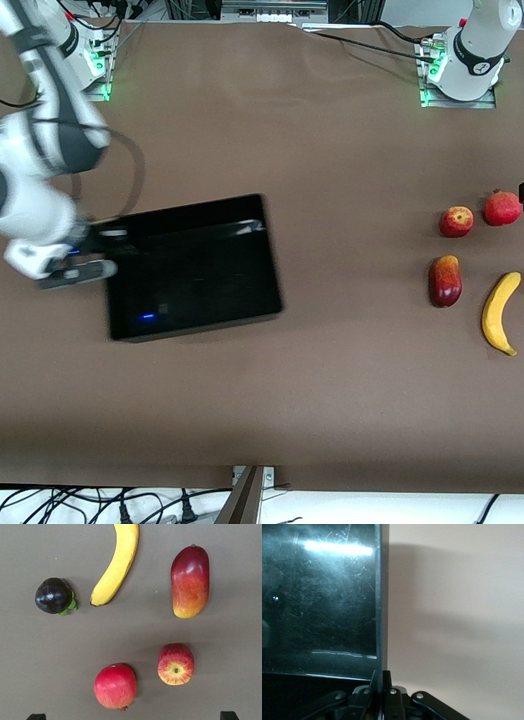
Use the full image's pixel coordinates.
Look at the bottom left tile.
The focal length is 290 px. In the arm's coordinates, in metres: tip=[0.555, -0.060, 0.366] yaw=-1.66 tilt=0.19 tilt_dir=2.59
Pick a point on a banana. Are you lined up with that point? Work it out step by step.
Banana: at (117, 548)
Going straight down, the gripper lands at: (166, 589)
Offset right in the image ≈ -0.078 m
Offset up in the image ≈ 0.074 m
Image right, in the arm's axes = (cos(yaw), sin(yaw)) = (cos(-1.66), sin(-1.66)) = (-0.089, -0.996)
Image up, in the arm's axes = (-sin(yaw), cos(yaw)) = (0.996, -0.089)
Move = offset right × image right + offset up × image up = -0.078 × (-0.089, -0.996) + 0.074 × (0.996, -0.089) = (0.081, 0.071) m
Target = tip + move = (0.555, -0.060) + (0.081, 0.071) = (0.636, 0.011) m
Distance to move = √(0.081² + 0.071²) = 0.108 m
Lined up (within 0.02 m)? 0.108 ≥ 0.02, so no
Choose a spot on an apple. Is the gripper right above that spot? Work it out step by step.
Apple: at (176, 664)
Going straight down, the gripper lands at: (166, 589)
Offset right in the image ≈ 0.020 m
Offset up in the image ≈ -0.116 m
Image right, in the arm's axes = (cos(yaw), sin(yaw)) = (cos(-1.66), sin(-1.66)) = (-0.089, -0.996)
Image up, in the arm's axes = (-sin(yaw), cos(yaw)) = (0.996, -0.089)
Move = offset right × image right + offset up × image up = 0.020 × (-0.089, -0.996) + (-0.116) × (0.996, -0.089) = (-0.117, -0.010) m
Target = tip + move = (0.555, -0.060) + (-0.117, -0.010) = (0.438, -0.070) m
Distance to move = √((-0.117)² + (-0.010)²) = 0.117 m
Lined up (within 0.02 m)? 0.117 ≥ 0.02, so no
